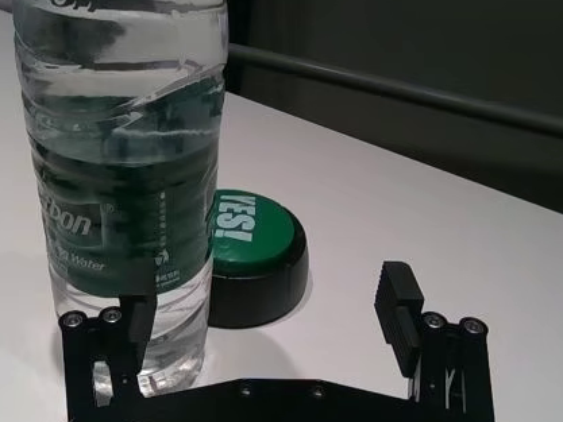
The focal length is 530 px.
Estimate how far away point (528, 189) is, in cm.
78.7
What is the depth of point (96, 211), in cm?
16.8
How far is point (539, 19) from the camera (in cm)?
67.8
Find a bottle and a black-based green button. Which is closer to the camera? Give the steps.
Bottle: at (122, 122), depth ~ 15.2 cm
Black-based green button: at (254, 254), depth ~ 27.2 cm
Comparison: 15.2 < 27.2
Answer: bottle
